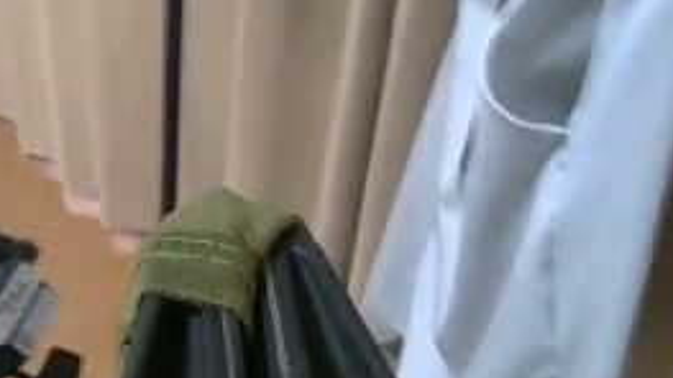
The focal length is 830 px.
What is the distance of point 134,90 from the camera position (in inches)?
49.43

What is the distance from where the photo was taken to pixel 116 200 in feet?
4.55

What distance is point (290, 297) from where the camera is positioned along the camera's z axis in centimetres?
11.1

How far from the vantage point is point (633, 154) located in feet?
1.69

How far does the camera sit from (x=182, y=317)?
0.343 feet

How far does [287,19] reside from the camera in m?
0.94

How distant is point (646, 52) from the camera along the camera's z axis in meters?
0.49

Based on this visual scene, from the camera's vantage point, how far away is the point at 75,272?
1.46 meters
